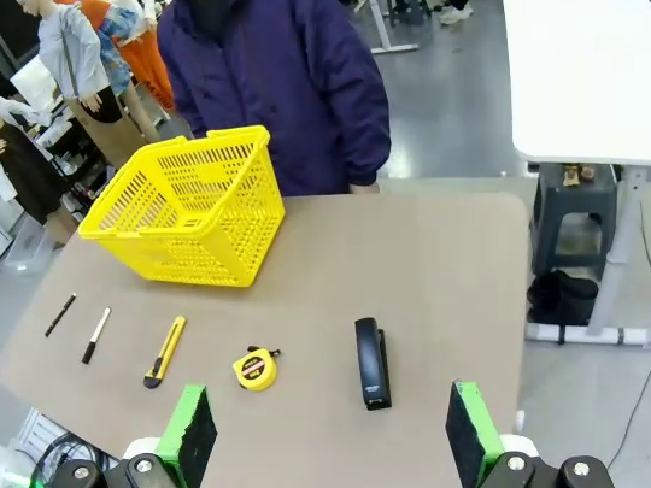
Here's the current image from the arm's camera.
Query: Which one's nearer, the spot at pixel (x=487, y=389) or the spot at pixel (x=52, y=17)?
Result: spot at pixel (x=487, y=389)
Query: Out of the spot at pixel (x=564, y=374) and the spot at pixel (x=74, y=286), which is closer in?
Result: spot at pixel (x=74, y=286)
Query: Along the viewing direction, how far away is the spot at pixel (x=358, y=286) (centimeters)? Round it.
Result: 69
